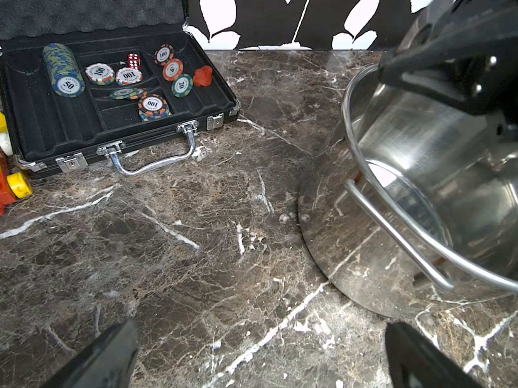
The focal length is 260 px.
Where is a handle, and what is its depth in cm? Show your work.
Pixel: (428, 269)
Opposite edges: (345, 182), (450, 290)
Span in pixels = √((450 − 345)² + (290 − 182)²) = 151 px
True span ≈ 11.0 cm
Distance from the camera = focal length × true span ÷ span in pixels = 260 × 11.0 ÷ 151 = 18.9 cm
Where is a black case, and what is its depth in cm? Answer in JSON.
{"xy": [109, 9], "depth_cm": 40.9}
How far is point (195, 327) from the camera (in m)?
0.276
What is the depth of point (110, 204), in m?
0.325
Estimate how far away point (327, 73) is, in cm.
58.6
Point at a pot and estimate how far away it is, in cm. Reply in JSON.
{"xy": [441, 215], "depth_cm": 40.5}
